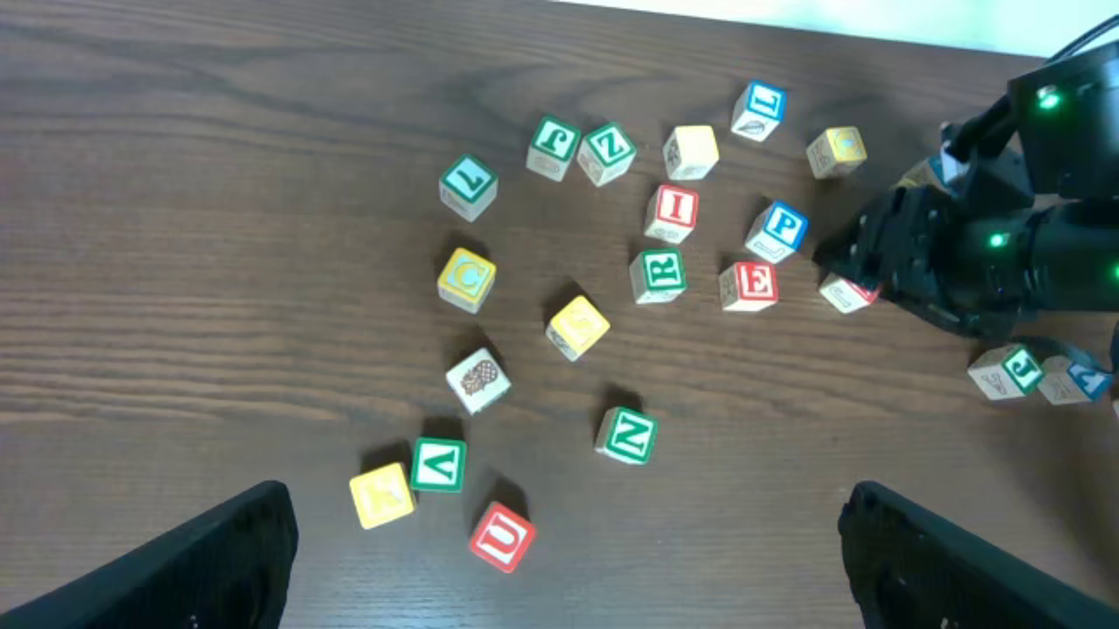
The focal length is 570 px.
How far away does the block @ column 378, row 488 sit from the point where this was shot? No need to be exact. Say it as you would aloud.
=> thirty-three centimetres
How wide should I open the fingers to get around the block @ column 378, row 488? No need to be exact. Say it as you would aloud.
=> three centimetres
